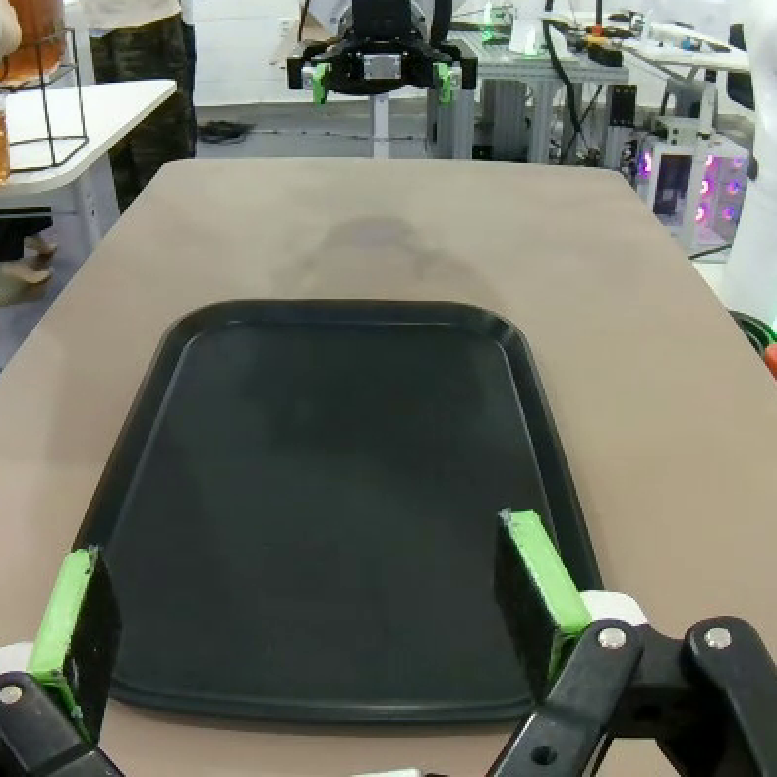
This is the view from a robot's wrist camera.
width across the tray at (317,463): 26.9 cm
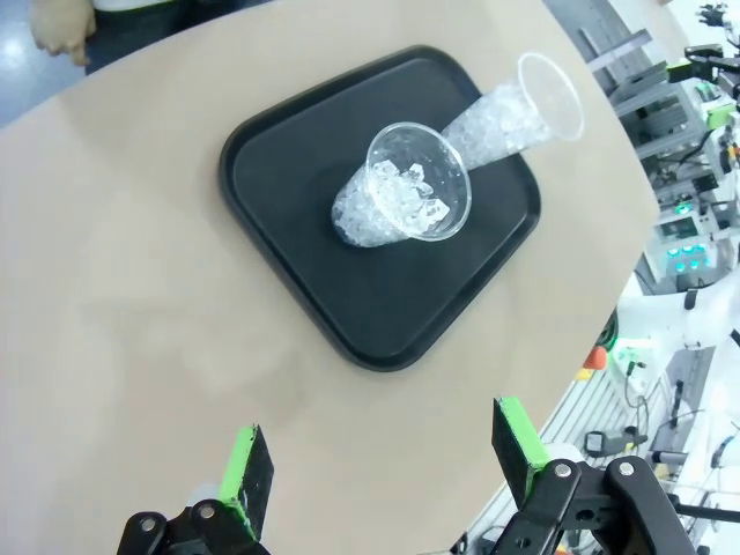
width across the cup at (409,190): 10.4 cm
